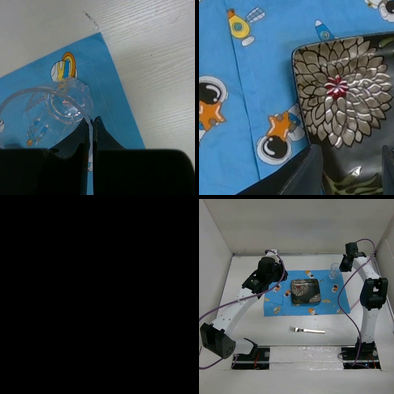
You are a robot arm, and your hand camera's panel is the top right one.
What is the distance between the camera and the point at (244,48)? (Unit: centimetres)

41.1 centimetres

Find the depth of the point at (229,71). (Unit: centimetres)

40.4 centimetres

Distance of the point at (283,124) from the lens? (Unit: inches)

15.7 inches

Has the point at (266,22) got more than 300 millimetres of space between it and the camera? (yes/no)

yes

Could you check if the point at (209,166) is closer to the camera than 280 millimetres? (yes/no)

no

